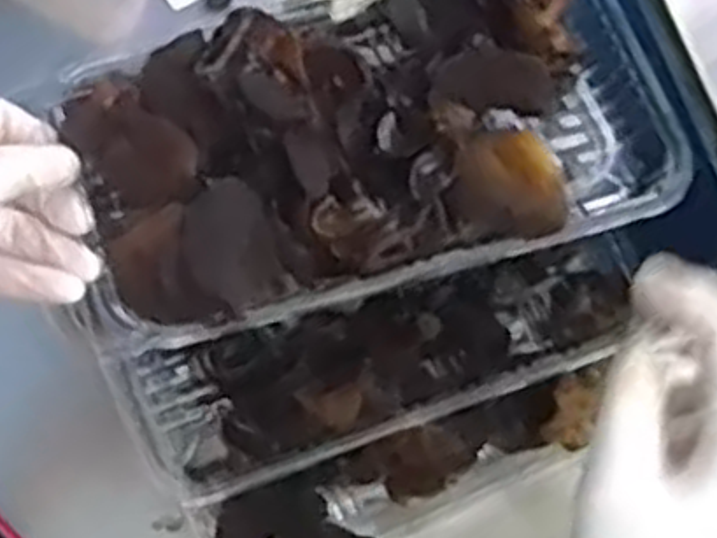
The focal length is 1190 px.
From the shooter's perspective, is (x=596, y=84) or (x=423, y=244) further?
(x=596, y=84)

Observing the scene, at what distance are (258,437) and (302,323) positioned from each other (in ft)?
0.171

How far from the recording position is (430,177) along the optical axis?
0.454 m

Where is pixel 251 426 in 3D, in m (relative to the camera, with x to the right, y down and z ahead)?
(-0.046, 0.067, 0.500)

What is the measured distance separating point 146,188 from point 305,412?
0.393 ft

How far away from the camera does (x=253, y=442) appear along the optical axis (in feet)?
1.646

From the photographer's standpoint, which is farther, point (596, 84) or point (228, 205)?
point (596, 84)

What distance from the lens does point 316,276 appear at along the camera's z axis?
1.460 feet

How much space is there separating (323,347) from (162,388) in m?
0.079

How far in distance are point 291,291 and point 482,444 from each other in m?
0.148

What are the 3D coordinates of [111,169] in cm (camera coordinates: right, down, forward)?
(-9.5, -3.8, 45.0)

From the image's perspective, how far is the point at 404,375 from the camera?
1.660ft

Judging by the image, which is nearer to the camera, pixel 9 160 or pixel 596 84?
pixel 9 160

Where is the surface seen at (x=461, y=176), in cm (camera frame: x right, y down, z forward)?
(3.8, -3.5, 45.9)

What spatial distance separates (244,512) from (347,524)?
0.048 m

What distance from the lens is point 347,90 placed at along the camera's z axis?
460 millimetres

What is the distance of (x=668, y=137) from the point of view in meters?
0.486

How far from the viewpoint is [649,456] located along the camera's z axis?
365mm

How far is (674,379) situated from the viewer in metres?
0.372

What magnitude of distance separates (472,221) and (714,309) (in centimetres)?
10.9

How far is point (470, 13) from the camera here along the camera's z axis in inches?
19.53
